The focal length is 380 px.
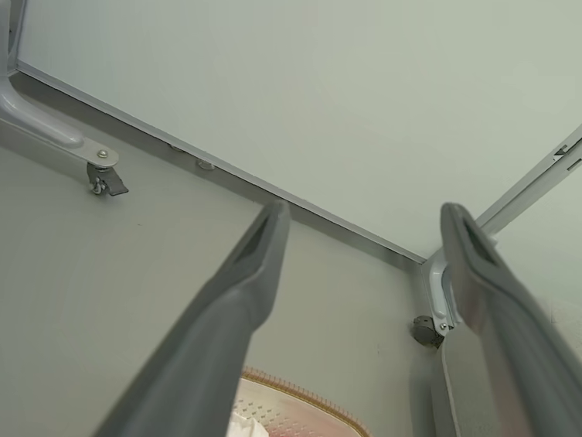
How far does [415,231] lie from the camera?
872 mm

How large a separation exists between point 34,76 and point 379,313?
0.805 metres

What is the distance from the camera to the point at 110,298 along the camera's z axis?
1.957 feet

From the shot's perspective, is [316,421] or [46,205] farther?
[46,205]

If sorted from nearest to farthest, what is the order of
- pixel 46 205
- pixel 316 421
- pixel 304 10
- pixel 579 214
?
pixel 316 421
pixel 304 10
pixel 46 205
pixel 579 214

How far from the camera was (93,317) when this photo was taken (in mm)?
571

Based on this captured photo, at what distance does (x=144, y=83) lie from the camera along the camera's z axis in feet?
2.283

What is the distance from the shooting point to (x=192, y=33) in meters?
0.628

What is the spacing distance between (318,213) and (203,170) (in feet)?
0.884

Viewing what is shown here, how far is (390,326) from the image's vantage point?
82.6 cm

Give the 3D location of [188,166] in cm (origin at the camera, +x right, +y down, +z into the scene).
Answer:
(-21.6, -11.2, 84.8)

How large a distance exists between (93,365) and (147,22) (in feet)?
1.685

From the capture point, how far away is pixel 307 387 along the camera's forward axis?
25.30 inches

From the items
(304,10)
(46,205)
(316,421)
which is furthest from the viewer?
(46,205)

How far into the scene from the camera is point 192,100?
707 millimetres

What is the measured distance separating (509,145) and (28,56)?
89.7 cm

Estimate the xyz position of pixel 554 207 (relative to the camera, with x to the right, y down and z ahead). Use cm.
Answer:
(60.6, -2.2, 78.4)

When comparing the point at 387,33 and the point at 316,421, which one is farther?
the point at 387,33

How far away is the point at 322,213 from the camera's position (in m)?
0.855

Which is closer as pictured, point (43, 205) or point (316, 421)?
point (316, 421)

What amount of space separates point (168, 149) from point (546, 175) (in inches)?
32.31

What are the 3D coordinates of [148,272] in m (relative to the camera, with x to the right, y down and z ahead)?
(-0.224, 0.085, 0.649)
